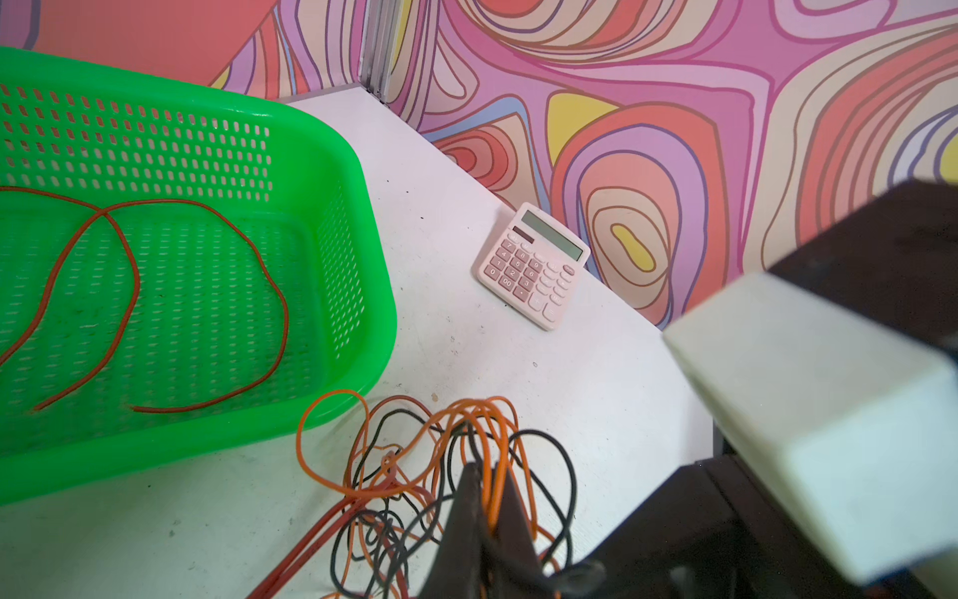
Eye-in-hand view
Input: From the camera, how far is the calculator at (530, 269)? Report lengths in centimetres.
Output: 43.8cm
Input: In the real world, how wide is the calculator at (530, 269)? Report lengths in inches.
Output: 4.7in
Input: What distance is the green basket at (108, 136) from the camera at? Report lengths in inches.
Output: 10.1in
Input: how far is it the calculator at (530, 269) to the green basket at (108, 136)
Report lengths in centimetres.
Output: 40.4cm
